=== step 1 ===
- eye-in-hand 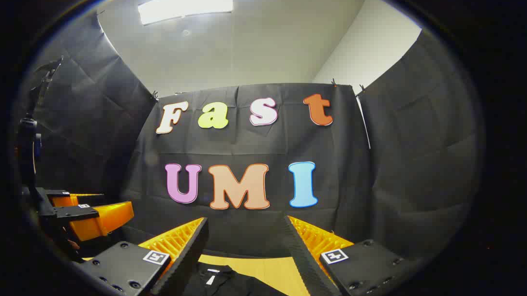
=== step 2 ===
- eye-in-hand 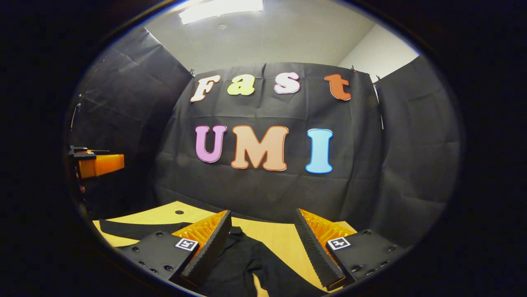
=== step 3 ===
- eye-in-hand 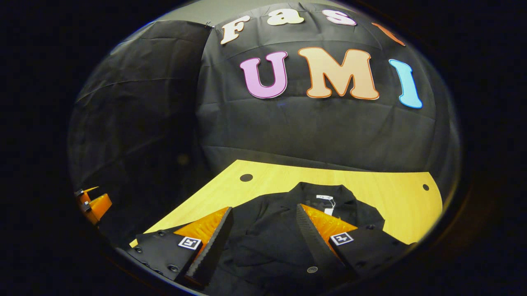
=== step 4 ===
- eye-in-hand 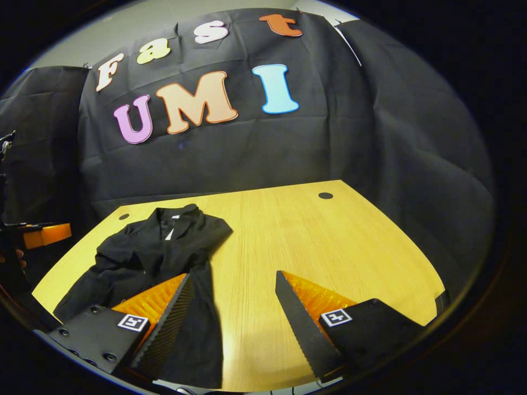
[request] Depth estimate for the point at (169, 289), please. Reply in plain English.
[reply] From the viewpoint of this photo, the point at (169, 289) is 9.9 centimetres away.
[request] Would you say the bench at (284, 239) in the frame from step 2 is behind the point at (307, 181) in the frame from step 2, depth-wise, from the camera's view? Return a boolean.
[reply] false
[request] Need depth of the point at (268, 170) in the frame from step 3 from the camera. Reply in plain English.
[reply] Looking through the camera, the point at (268, 170) in the frame from step 3 is about 59.9 centimetres away.
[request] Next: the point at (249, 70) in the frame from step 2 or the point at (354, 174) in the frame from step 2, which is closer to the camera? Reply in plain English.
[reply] Comparing the point at (249, 70) in the frame from step 2 with the point at (354, 174) in the frame from step 2, the nearer to the camera is the point at (354, 174) in the frame from step 2.
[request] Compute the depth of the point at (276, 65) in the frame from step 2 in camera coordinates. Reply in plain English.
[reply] The point at (276, 65) in the frame from step 2 sits 85.6 centimetres from the camera.
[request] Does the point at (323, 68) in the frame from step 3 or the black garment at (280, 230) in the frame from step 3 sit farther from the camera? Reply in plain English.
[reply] Between the point at (323, 68) in the frame from step 3 and the black garment at (280, 230) in the frame from step 3, the greater distance from the camera belongs to the point at (323, 68) in the frame from step 3.
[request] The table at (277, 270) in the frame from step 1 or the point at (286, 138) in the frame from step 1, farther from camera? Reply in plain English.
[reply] Between the table at (277, 270) in the frame from step 1 and the point at (286, 138) in the frame from step 1, the greater distance from the camera belongs to the point at (286, 138) in the frame from step 1.
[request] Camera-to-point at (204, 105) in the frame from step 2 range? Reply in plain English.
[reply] In camera coordinates, the point at (204, 105) in the frame from step 2 has a depth of 96.1 centimetres.
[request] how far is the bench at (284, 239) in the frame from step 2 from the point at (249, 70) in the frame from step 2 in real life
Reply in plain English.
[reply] Measured in 3D, the distance from the point at (249, 70) in the frame from step 2 to the bench at (284, 239) in the frame from step 2 is 136.0 centimetres.
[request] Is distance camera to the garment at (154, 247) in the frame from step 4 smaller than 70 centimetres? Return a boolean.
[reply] true
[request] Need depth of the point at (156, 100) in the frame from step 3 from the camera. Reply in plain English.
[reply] Along the camera's viewing axis, the point at (156, 100) in the frame from step 3 is 57.0 centimetres out.
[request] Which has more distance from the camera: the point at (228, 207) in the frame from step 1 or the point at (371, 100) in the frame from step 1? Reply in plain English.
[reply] Between the point at (371, 100) in the frame from step 1 and the point at (228, 207) in the frame from step 1, the more distant from the lens is the point at (371, 100) in the frame from step 1.
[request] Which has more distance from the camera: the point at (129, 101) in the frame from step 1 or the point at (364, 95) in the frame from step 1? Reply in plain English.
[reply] Of the two, the point at (364, 95) in the frame from step 1 and the point at (129, 101) in the frame from step 1, the farther is the point at (364, 95) in the frame from step 1.
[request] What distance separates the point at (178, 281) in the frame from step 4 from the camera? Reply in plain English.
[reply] Looking through the camera, the point at (178, 281) in the frame from step 4 is about 11.5 centimetres away.
